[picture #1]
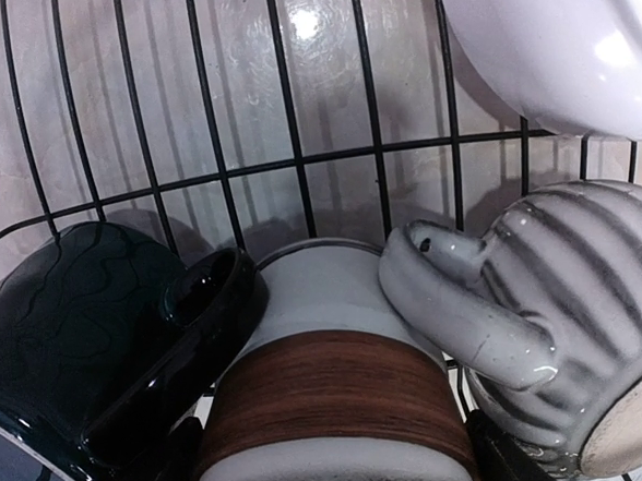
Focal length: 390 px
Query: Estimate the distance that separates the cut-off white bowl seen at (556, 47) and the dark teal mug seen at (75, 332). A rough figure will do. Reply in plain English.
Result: The direct distance between the cut-off white bowl seen at (556, 47) and the dark teal mug seen at (75, 332) works out to 6 in.
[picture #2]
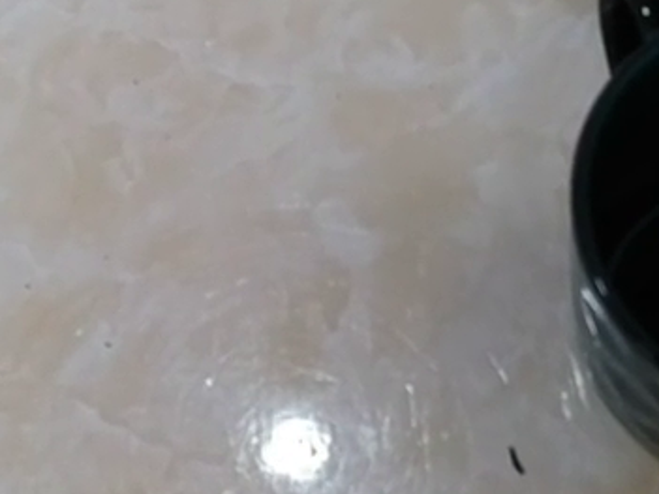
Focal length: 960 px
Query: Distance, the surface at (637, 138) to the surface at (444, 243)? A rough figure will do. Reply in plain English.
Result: The straight-line distance between the surface at (637, 138) and the surface at (444, 243) is 3 in.
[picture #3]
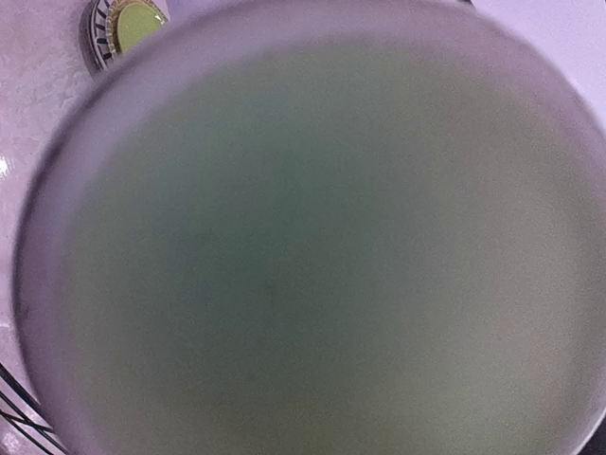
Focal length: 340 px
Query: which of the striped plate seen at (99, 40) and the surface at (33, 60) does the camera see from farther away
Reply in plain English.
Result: In terms of distance to the camera, between the striped plate seen at (99, 40) and the surface at (33, 60) the larger belongs to the striped plate seen at (99, 40).
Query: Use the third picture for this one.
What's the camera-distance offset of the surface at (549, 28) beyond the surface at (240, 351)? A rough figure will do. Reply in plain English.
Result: From the viewpoint, the surface at (549, 28) is farther than the surface at (240, 351) by approximately 15 in.
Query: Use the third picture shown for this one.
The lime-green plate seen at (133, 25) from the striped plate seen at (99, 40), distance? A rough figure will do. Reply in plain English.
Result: Measured point to point, the lime-green plate seen at (133, 25) and the striped plate seen at (99, 40) are 3 in apart.
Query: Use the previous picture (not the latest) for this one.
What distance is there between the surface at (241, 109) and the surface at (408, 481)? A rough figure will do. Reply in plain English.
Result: The real-world distance between the surface at (241, 109) and the surface at (408, 481) is approximately 5 in.
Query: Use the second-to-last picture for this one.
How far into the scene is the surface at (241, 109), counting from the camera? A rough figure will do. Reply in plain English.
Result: From the lens, the surface at (241, 109) is about 12 in away.
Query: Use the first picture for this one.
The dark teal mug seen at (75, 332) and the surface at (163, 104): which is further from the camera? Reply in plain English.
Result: Seen from the camera, of the dark teal mug seen at (75, 332) and the surface at (163, 104) the further one is the surface at (163, 104).
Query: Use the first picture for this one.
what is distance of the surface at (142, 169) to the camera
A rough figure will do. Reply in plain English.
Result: Along the camera's viewing axis, the surface at (142, 169) is 6 in out.
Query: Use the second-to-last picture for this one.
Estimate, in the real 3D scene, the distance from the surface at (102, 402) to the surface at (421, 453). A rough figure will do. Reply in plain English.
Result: The 3D distance between the surface at (102, 402) and the surface at (421, 453) comes to 4 in.
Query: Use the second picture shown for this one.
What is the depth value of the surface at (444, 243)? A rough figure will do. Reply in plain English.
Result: The surface at (444, 243) sits 11 in from the camera.
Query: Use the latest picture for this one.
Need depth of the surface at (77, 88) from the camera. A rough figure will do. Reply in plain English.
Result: The surface at (77, 88) has a depth from the camera of 12 in.
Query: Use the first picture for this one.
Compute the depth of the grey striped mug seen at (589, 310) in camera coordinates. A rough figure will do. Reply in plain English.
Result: The z-distance from the camera to the grey striped mug seen at (589, 310) is 3 in.
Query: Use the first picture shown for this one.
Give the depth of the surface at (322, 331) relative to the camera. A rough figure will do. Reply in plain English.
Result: From where the picture was taken, the surface at (322, 331) is about 4 in away.
